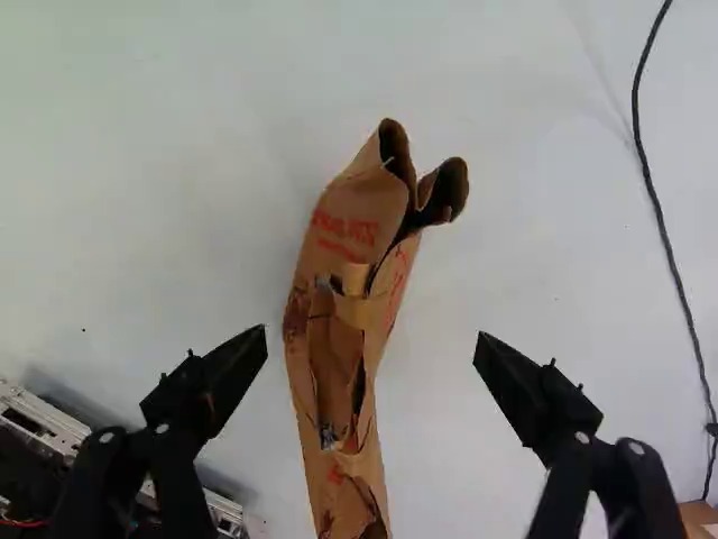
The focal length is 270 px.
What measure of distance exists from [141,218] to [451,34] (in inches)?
25.21

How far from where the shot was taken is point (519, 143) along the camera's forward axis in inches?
21.59

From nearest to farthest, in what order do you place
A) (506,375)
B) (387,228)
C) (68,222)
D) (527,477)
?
(506,375) < (387,228) < (68,222) < (527,477)

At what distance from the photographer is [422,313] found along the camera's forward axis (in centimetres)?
58.9

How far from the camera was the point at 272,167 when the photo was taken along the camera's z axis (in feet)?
1.571

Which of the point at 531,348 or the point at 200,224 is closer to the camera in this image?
the point at 200,224

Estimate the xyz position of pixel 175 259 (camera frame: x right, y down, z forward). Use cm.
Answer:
(-34.9, -3.9, 48.1)

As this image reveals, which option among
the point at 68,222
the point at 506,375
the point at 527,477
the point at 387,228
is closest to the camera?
the point at 506,375

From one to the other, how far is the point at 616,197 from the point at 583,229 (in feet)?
0.356

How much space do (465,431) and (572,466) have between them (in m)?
0.674

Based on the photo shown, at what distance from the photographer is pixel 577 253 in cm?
62.5

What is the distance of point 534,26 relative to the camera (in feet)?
1.656

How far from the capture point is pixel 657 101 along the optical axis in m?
0.582

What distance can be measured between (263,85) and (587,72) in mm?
646

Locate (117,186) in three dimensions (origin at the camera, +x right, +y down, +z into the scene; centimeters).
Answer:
(-42.3, -15.8, 44.2)

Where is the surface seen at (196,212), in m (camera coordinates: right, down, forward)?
(-0.304, -0.121, 0.472)

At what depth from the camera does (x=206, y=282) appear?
1.635ft

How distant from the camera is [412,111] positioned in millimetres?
500

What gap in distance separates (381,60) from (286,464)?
84.4cm

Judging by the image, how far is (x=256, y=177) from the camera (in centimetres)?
47.8

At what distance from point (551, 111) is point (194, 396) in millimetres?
739

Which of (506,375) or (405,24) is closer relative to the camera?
(506,375)

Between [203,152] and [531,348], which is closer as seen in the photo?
[203,152]
